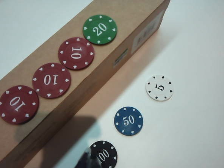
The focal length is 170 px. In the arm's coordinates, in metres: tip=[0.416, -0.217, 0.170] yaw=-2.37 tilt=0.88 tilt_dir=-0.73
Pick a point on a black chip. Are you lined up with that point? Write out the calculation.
Black chip: at (104, 156)
Spot straight below the gripper: (105, 159)
Offset right in the image ≈ -0.001 m
Offset up in the image ≈ 0.003 m
Image right, in the arm's axes = (cos(yaw), sin(yaw)) = (cos(-2.37), sin(-2.37)) = (-0.717, -0.697)
Image up, in the arm's axes = (-sin(yaw), cos(yaw)) = (0.697, -0.717)
Move = offset right × image right + offset up × image up = -0.001 × (-0.717, -0.697) + 0.003 × (0.697, -0.717) = (0.003, -0.001) m
New position = tip + move = (0.416, -0.217) + (0.003, -0.001) = (0.419, -0.218) m
Length of the move = √(0.003² + (-0.001)²) = 0.003 m
Lined up (within 0.02 m)? 0.003 < 0.02, so yes
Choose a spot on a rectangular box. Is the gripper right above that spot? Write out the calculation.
Rectangular box: at (80, 87)
Spot straight below the gripper: (105, 159)
Offset right in the image ≈ -0.024 m
Offset up in the image ≈ 0.070 m
Image right, in the arm's axes = (cos(yaw), sin(yaw)) = (cos(-2.37), sin(-2.37)) = (-0.717, -0.697)
Image up, in the arm's axes = (-sin(yaw), cos(yaw)) = (0.697, -0.717)
Move = offset right × image right + offset up × image up = -0.024 × (-0.717, -0.697) + 0.070 × (0.697, -0.717) = (0.066, -0.033) m
New position = tip + move = (0.416, -0.217) + (0.066, -0.033) = (0.482, -0.250) m
Length of the move = √(0.066² + (-0.033)²) = 0.074 m
Lined up (within 0.02 m)? 0.074 ≥ 0.02, so no
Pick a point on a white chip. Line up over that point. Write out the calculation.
White chip: at (159, 87)
Spot straight below the gripper: (105, 159)
Offset right in the image ≈ 0.074 m
Offset up in the image ≈ 0.095 m
Image right, in the arm's axes = (cos(yaw), sin(yaw)) = (cos(-2.37), sin(-2.37)) = (-0.717, -0.697)
Image up, in the arm's axes = (-sin(yaw), cos(yaw)) = (0.697, -0.717)
Move = offset right × image right + offset up × image up = 0.074 × (-0.717, -0.697) + 0.095 × (0.697, -0.717) = (0.013, -0.120) m
New position = tip + move = (0.416, -0.217) + (0.013, -0.120) = (0.429, -0.337) m
Length of the move = √(0.013² + (-0.120)²) = 0.121 m
Lined up to begin with (within 0.02 m)? 0.121 ≥ 0.02, so no
